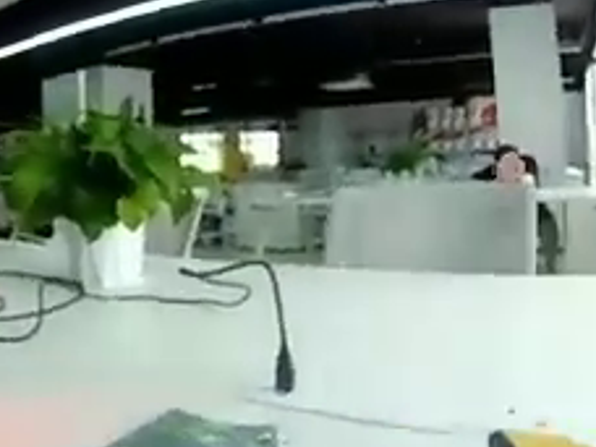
If a robot sorting these two by position mixed up its rule and ordered them right-to-left instead of left-to-right, which comes first, the green plant near (98, 186) or the thin bent microphone near (283, 369)? Answer in JSON.

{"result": "the thin bent microphone"}

If the camera image is displayed rotated a half-turn, which side, right or left, would the green plant near (98, 186) be on relative to the thin bent microphone near (283, 369)? Answer in JSON.

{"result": "right"}

Would a camera move just long enough to touch the green plant near (98, 186) be too short to touch the thin bent microphone near (283, 369)? Answer in JSON.

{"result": "no"}

With y measured downward from the top of the image, whose center has the lower y number, the thin bent microphone near (283, 369) or the green plant near (98, 186)? Answer in JSON.

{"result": "the green plant"}

